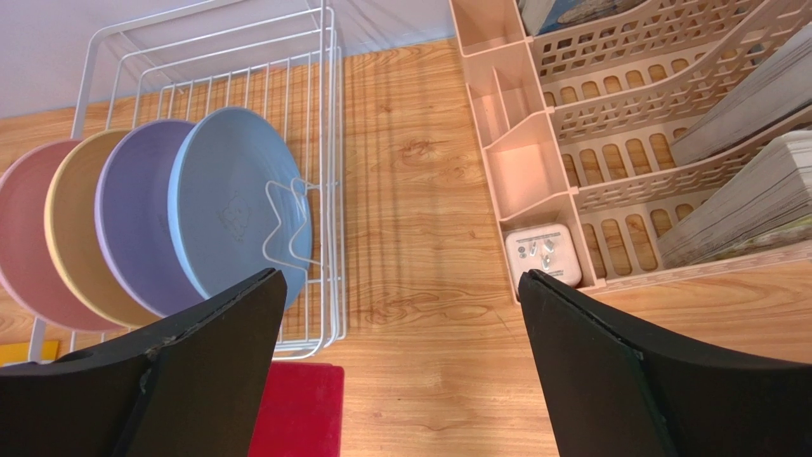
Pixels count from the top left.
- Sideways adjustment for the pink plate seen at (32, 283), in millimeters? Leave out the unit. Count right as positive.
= -346
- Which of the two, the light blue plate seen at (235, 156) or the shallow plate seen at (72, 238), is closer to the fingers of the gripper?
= light blue plate
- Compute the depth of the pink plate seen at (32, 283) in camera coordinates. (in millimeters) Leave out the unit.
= 380
